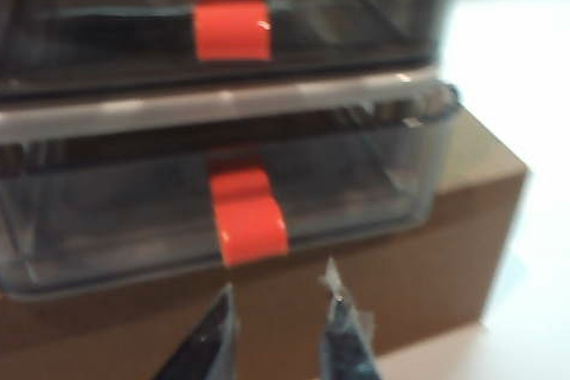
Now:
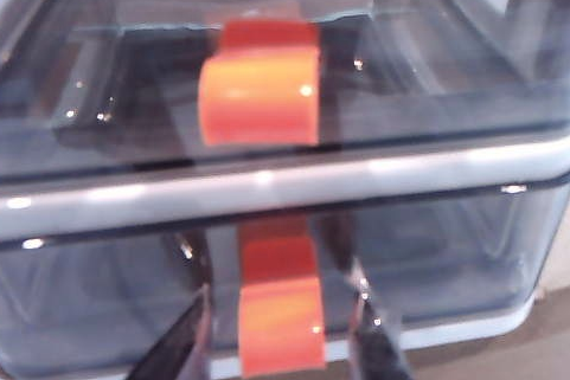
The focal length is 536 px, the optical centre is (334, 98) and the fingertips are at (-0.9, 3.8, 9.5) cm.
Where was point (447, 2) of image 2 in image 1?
out of view
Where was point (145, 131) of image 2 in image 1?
[134, 64]
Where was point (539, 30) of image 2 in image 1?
[409, 2]
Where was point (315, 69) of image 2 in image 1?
[266, 13]
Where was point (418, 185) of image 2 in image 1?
[336, 102]
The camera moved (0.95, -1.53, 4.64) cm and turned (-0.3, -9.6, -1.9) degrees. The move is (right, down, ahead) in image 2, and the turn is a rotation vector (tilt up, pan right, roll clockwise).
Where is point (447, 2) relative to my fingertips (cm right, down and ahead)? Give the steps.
Same point in image 1: out of view, so can't triangulate
Depth ≈ 9.1 cm
Right of the camera = (x − centre x) × depth / focal length = (447 − 334) × 9.1 / 536 = 1.9 cm
Down from the camera = (y − centre y) × depth / focal length = (2 − 98) × 9.1 / 536 = -1.6 cm
Offset = (right, down, depth) − fingertips = (1.9, -1.6, 9.1) − (-0.9, 3.8, 9.5) = (2.8, -5.4, -0.4) cm
Between the fingers? no
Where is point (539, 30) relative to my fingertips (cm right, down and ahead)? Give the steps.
Same point in image 1: (409, 2)
Lens distortion: small
With the camera's turn undone = (409, 2) rotated by (0.3, 9.6, 1.9) degrees = (507, -1)
Parallax in x = 507 − 539 = -32 px
Pixels from centre = 507 − 334 = 173 px
Depth = (focal length × move right − pixels from centre × move ahead) / parallax = (536 × 0.95 − 173 × 4.64) / (-32) = (509.2 − 802.72) / (-32) = -293.52 / (-32) = 9.2 cm
Right of the camera = (x − centre x) × depth / focal length = (539 − 334) × 9.2 / 536 = 3.5 cm
Down from the camera = (y − centre y) × depth / focal length = (30 − 98) × 9.2 / 536 = -1.2 cm
Offset = (right, down, depth) − fingertips = (3.5, -1.2, 9.2) − (-0.9, 3.8, 9.5) = (4.4, -5.0, -0.3) cm
Between the fingers? no
